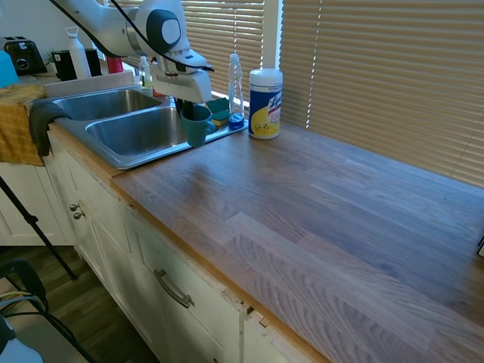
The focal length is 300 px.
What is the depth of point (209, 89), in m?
0.74
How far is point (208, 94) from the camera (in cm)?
74.3
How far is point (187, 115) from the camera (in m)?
0.82
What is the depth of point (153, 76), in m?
0.81
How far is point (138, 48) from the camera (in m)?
0.62
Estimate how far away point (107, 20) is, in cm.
61.0
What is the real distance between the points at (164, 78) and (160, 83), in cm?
2.5
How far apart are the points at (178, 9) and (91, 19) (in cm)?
18.5
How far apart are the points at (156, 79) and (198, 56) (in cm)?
16.0
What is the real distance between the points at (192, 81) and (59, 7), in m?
0.29
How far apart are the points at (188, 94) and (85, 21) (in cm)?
26.2
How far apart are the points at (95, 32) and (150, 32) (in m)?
0.12
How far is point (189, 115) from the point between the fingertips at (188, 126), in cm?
4.3
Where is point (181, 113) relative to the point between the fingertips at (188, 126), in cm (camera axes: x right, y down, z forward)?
-1.4, -3.0, -3.0
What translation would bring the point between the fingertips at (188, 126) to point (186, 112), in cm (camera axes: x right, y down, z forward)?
0.2, -3.1, -4.7
